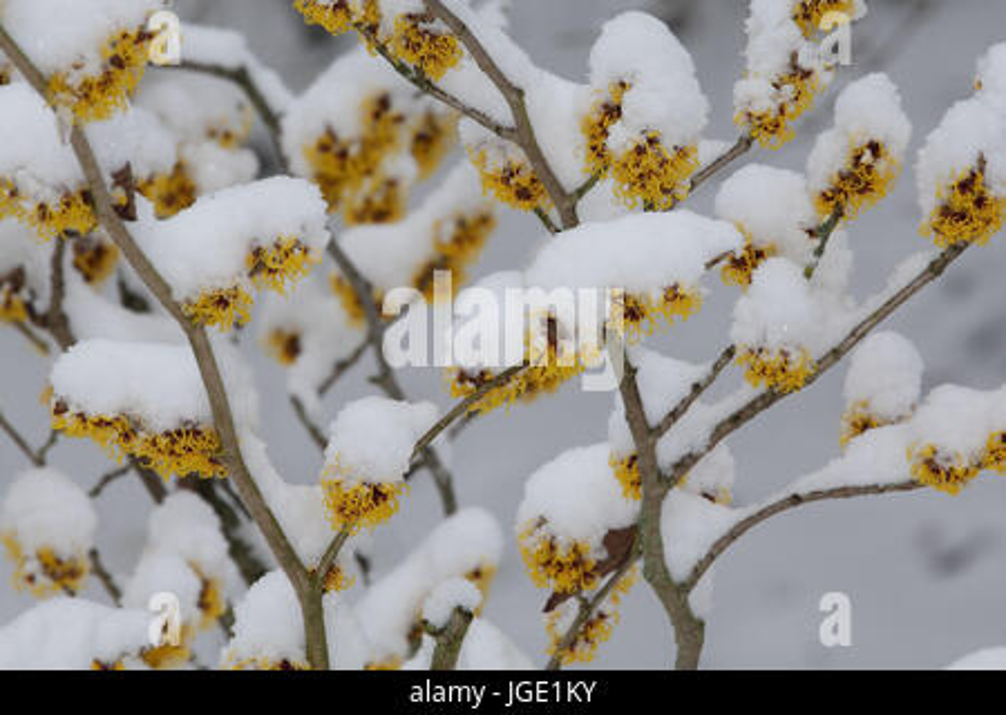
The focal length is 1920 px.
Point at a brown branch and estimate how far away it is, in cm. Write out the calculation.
Pixel: (821, 360)
Edges: (671, 474), (966, 246)
Size in the image = √((966 − 671)² + (474 − 246)²) = 373 px
True size ≈ 14.7 cm
Depth = focal length × true size ÷ size in the image = 1920 × 14.7 ÷ 373 = 75.7 cm
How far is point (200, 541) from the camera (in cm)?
102.6
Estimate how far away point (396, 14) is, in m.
0.721
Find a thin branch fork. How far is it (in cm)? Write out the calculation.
Pixel: (779, 510)
Edges: (685, 579), (917, 483)
Size in the image = √((917 − 685)² + (579 − 483)²) = 251 px
True size ≈ 10.1 cm
Depth = focal length × true size ÷ size in the image = 1920 × 10.1 ÷ 251 = 77.3 cm
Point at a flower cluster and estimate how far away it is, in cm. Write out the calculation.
Pixel: (146, 443)
Edges: (52, 416), (222, 463)
Size in the image = √((222 − 52)² + (463 − 416)²) = 176 px
True size ≈ 6.5 cm
Depth = focal length × true size ÷ size in the image = 1920 × 6.5 ÷ 176 = 70.9 cm
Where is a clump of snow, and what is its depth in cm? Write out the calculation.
Pixel: (633, 253)
Edges: (528, 269), (741, 237)
Size in the image = √((741 − 528)² + (269 − 237)²) = 215 px
True size ≈ 7.3 cm
Depth = focal length × true size ÷ size in the image = 1920 × 7.3 ÷ 215 = 65.2 cm
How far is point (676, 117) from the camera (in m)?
0.682
